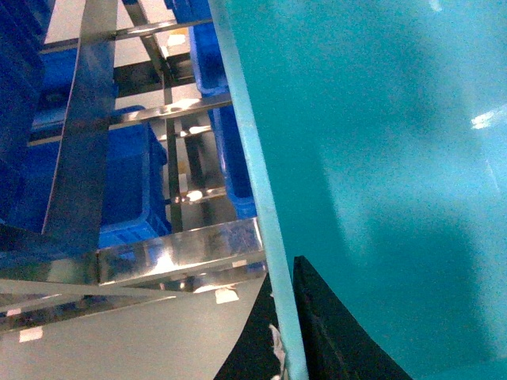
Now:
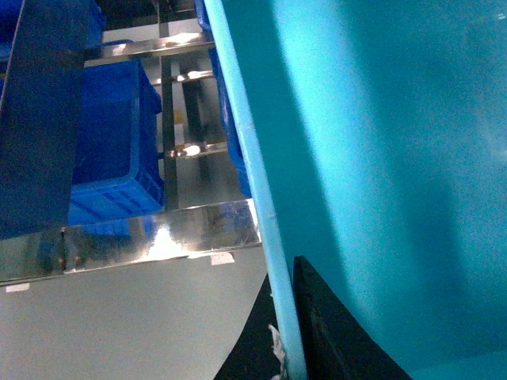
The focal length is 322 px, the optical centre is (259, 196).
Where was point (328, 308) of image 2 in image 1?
on the gripper
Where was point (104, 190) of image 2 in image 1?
[119, 231]
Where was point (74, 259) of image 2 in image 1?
[106, 274]
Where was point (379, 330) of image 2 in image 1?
hidden
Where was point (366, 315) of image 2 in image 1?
hidden
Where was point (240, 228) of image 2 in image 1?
[233, 242]
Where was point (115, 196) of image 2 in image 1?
[129, 237]
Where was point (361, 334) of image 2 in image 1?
on the gripper
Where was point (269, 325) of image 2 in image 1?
on the gripper
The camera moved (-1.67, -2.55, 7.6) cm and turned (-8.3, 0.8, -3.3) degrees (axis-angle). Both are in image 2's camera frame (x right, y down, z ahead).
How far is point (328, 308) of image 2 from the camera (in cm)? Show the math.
Same point in image 1: it moves with the camera, so can't triangulate
Depth by eye ≈ 7.3 cm
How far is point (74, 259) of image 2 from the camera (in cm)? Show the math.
Same point in image 1: (106, 274)
Lens distortion: small
With the camera's turn undone = (106, 274) rotated by (8.3, -0.8, 3.3) degrees = (101, 218)
Disparity in y = 218 - 259 = -41 px
Pixels from centre = 218 - 196 = 22 px
Depth = (focal length · move down - pixels from centre · move ahead) / disparity = (322 · (-2.55) - 22 · 7.6) / (-41) = (-821.1 - 167.2) / (-41) = -988.3 / (-41) = 24.1 cm
